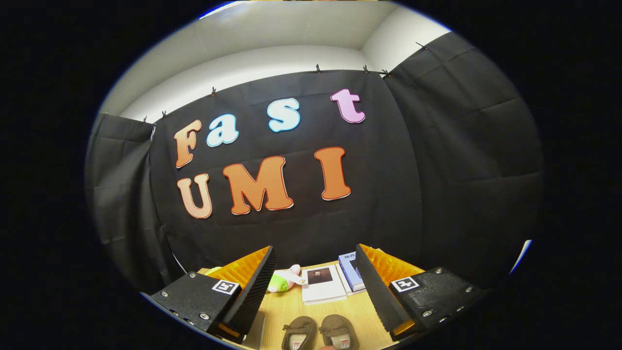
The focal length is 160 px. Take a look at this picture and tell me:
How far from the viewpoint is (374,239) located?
849 mm

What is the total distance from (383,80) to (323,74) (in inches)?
18.60

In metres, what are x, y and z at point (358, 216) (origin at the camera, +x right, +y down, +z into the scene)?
(0.238, 0.220, 0.843)

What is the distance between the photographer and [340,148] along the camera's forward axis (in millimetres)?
854

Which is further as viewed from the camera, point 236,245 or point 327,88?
point 327,88

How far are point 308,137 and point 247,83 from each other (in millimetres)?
692

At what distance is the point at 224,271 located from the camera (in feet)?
0.271

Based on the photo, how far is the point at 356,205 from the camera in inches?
33.28

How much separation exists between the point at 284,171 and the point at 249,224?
1.270 ft

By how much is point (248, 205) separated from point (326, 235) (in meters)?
0.463

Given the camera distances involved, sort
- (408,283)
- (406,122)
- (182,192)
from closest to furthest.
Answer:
(408,283), (182,192), (406,122)

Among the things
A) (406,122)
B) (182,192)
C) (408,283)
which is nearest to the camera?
(408,283)

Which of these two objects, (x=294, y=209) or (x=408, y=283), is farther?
(x=294, y=209)

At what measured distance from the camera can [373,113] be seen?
89.1 cm

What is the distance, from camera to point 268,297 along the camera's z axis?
475 millimetres

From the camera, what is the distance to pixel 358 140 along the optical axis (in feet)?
2.851

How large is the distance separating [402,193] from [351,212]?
0.343 meters

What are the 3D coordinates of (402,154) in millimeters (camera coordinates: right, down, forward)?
(542, -191, 875)

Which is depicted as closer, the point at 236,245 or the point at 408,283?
the point at 408,283

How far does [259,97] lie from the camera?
0.847 meters

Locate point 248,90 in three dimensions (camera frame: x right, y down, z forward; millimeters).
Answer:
(-456, -710, 846)

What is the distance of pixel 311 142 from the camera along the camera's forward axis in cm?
84.6

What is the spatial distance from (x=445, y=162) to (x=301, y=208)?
87.6 cm
